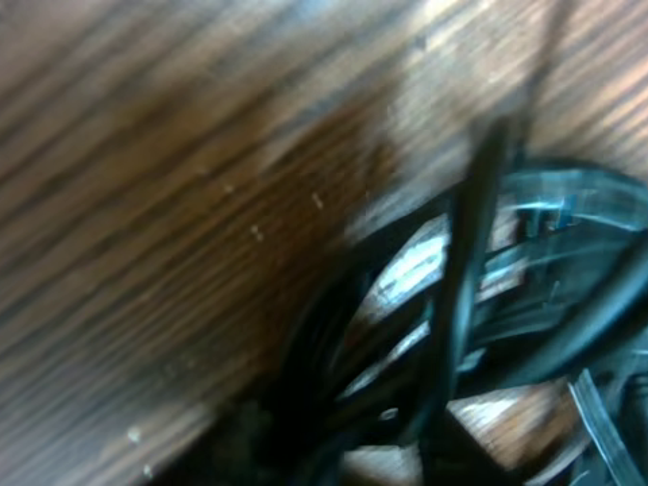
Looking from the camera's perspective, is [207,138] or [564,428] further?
[564,428]

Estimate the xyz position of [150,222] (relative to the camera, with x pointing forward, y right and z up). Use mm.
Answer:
(82, -32, 4)

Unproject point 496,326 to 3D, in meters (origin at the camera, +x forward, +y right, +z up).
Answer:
(0.091, 0.037, -0.018)

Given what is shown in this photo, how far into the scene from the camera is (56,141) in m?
0.074

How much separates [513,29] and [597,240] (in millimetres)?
47

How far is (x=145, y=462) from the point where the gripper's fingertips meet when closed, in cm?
4.8

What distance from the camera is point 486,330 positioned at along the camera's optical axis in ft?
0.300

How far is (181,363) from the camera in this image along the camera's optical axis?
94 mm

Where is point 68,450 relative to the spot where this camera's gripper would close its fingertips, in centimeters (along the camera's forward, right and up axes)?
(0.2, -5.9, -1.1)

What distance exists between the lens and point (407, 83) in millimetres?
80

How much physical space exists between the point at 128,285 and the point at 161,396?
2.7 cm

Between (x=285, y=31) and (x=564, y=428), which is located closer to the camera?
(x=285, y=31)

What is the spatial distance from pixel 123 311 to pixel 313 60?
0.195ft

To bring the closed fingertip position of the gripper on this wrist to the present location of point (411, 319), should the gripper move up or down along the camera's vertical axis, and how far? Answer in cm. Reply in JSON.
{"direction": "up", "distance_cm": 1.8}

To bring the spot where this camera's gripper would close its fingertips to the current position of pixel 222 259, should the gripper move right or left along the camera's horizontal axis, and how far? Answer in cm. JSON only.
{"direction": "left", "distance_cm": 2.4}

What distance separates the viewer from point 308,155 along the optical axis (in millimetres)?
82

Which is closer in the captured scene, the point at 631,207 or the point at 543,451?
the point at 631,207

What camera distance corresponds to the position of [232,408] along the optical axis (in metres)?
0.076

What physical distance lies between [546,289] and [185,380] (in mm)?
79

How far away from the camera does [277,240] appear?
8.7cm

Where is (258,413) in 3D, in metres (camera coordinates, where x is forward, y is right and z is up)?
(0.092, -0.014, -0.036)

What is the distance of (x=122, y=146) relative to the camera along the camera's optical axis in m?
0.076

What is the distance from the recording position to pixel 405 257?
89mm

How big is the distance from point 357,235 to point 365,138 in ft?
0.064

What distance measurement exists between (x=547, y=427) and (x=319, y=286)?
0.255 feet
